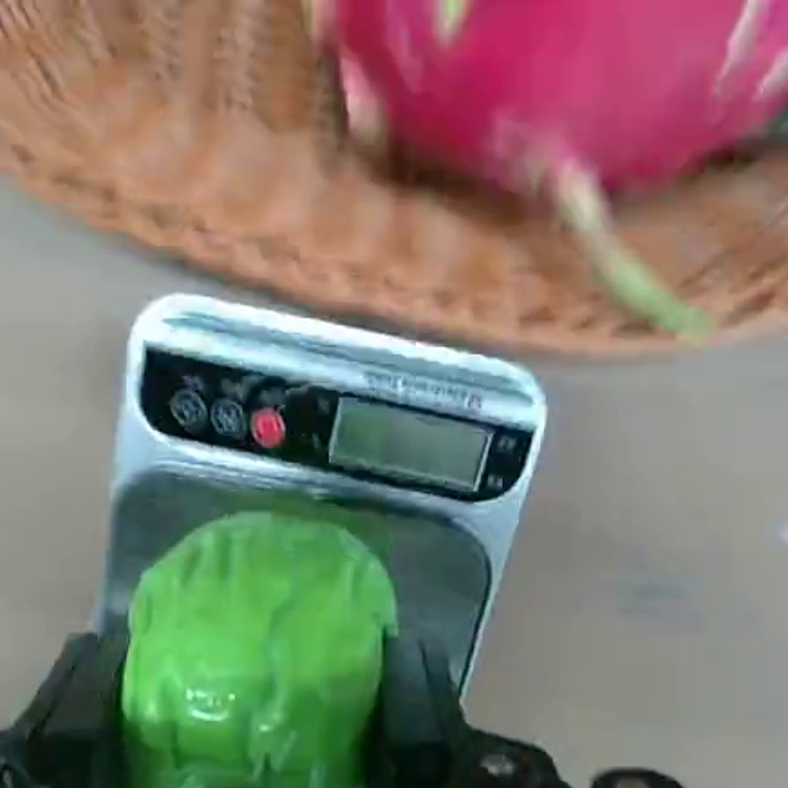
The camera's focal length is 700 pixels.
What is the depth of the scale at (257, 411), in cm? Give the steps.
Physical size ≈ 14.7 cm
Edge pixels: (116, 456), (515, 524)
Size in pixels = √((515 − 116)² + (524 − 456)²) = 405 px
Depth = focal length × physical size / size in pixels = 700 × 14.7 / 405 = 25.4 cm
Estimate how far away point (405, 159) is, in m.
0.22
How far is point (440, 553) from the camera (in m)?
0.25
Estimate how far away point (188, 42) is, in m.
0.23
